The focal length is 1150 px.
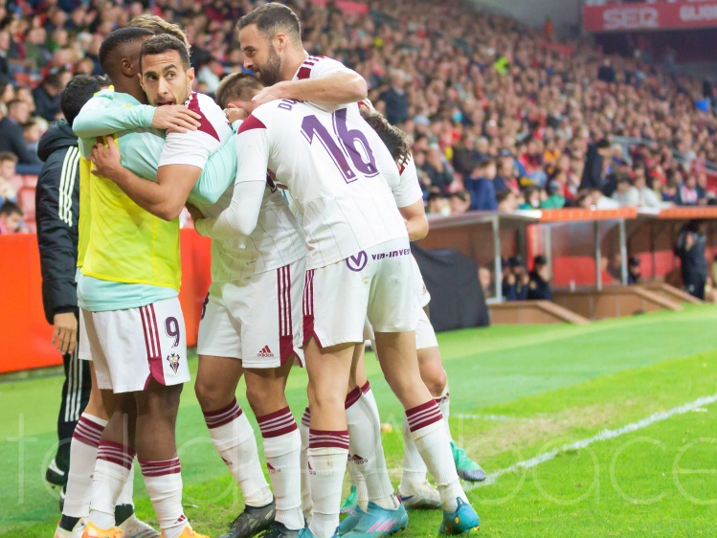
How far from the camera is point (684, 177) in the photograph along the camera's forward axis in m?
27.5

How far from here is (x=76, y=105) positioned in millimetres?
5180

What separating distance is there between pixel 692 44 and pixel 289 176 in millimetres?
44330

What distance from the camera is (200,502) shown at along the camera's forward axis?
18.7 ft

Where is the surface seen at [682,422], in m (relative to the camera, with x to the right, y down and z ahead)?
(2.00, 0.95, 7.27)

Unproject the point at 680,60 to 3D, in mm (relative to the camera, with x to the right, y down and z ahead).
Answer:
(12603, -8186, 45967)

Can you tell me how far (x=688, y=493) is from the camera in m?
5.30

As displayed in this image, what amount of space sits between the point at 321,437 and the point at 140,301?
892 mm

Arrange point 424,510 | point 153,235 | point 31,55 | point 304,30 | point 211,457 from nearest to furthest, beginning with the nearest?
1. point 153,235
2. point 424,510
3. point 211,457
4. point 31,55
5. point 304,30

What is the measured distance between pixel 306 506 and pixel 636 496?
149 centimetres

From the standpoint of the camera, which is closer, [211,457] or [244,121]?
[244,121]

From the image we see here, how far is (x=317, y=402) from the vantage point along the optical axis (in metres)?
4.58

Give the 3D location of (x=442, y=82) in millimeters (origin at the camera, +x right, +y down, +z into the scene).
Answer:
(2077, -4610, 28557)

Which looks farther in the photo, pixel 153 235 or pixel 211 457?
pixel 211 457

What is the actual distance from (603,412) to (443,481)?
11.4 ft

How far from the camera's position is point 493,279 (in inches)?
635

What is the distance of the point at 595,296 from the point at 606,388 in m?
8.06

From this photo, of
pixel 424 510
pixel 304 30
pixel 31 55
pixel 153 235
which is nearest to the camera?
pixel 153 235

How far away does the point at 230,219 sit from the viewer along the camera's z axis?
445 centimetres

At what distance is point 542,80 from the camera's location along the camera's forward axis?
117 ft

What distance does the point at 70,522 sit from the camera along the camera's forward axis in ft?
15.5

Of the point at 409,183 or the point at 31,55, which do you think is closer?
the point at 409,183

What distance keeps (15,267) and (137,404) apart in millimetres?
6628
